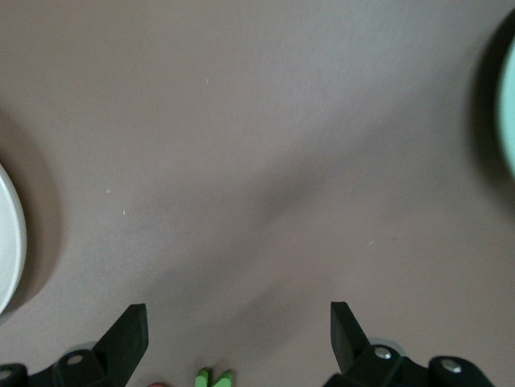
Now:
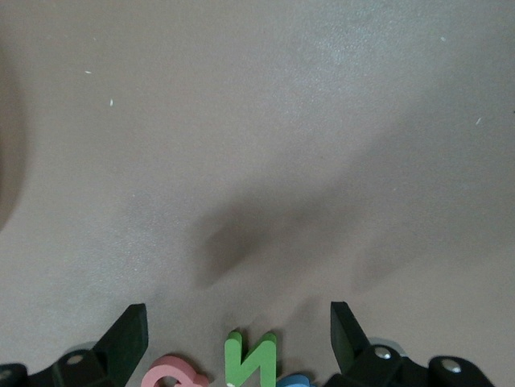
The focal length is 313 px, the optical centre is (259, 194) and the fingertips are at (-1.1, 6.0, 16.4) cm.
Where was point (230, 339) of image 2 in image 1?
[199, 376]
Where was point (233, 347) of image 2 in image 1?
[201, 382]
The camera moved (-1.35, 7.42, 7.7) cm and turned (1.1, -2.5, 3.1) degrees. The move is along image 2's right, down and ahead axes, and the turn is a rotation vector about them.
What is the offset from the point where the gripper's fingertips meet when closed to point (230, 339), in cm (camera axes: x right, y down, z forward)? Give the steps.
Match in image 1: (199, 376)
Lens distortion: small
With the camera's turn undone = (199, 376) rotated by (-1.1, 2.5, -3.1) degrees = (223, 386)
Parallax in y = 386 − 339 = 47 px
Pixels from centre = 386 − 194 = 192 px
Depth = (focal length × move down − pixels from centre × move ahead) / parallax = (313 × 7.42 − 192 × 7.7) / 47 = (2322.46 − 1478.4) / 47 = 844.06 / 47 = 18.0 cm
Right of the camera = (x − centre x) × depth / focal length = (230 − 259) × 18.0 / 313 = -1.7 cm
Down from the camera = (y − centre y) × depth / focal length = (339 − 194) × 18.0 / 313 = 8.3 cm
From the fingertips = (right, down, depth) − fingertips = (-1.7, 8.3, 18.0) − (-1.1, 6.0, 16.4) = (-0.6, 2.3, 1.6) cm
Between the fingers? no
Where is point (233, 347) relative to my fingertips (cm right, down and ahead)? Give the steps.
Match in image 1: (201, 382)
Lens distortion: small
With the camera's turn undone = (201, 382) rotated by (-1.1, 2.5, -3.1) degrees = (225, 392)
Parallax in y = 392 − 347 = 45 px
Pixels from centre = 392 − 194 = 198 px
Depth = (focal length × move down − pixels from centre × move ahead) / parallax = (313 × 7.42 − 198 × 7.7) / 45 = (2322.46 − 1524.6) / 45 = 797.86 / 45 = 17.7 cm
Right of the camera = (x − centre x) × depth / focal length = (233 − 259) × 17.7 / 313 = -1.5 cm
Down from the camera = (y − centre y) × depth / focal length = (347 − 194) × 17.7 / 313 = 8.7 cm
From the fingertips = (right, down, depth) − fingertips = (-1.5, 8.7, 17.7) − (-1.1, 6.0, 16.4) = (-0.4, 2.7, 1.3) cm
Between the fingers? no
